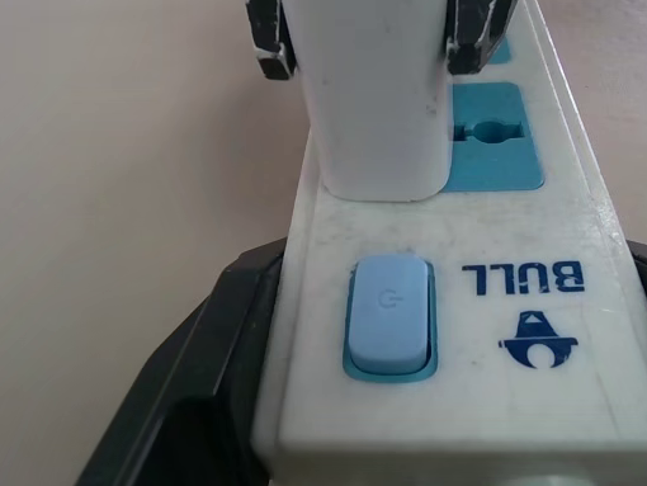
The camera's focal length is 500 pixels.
(1) Can you estimate how long the switch is (centimetres)?
Solution: ~1.8 centimetres.
(2) Edge to edge, how wide is the switch (centimetres)?
Solution: ~1.1 centimetres.
(3) What's the depth to the switch (centimetres)?
Solution: ~7.1 centimetres.
